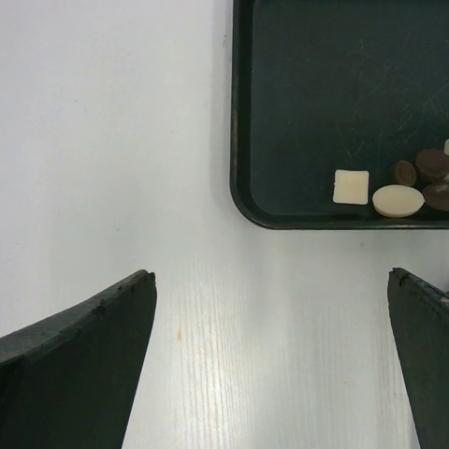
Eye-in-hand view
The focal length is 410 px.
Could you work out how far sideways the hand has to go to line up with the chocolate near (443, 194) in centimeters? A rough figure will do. Maybe 14 cm right.
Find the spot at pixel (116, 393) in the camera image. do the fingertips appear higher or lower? In the camera image, the fingertips appear higher than the spot at pixel (116, 393).
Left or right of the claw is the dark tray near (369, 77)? Right, that's it.
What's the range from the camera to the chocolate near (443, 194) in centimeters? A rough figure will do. Approximately 32 cm.
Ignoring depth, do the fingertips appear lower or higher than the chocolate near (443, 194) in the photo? In the photo, the fingertips appear lower than the chocolate near (443, 194).
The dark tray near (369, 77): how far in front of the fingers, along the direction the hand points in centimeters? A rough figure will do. The dark tray near (369, 77) is 25 cm ahead.
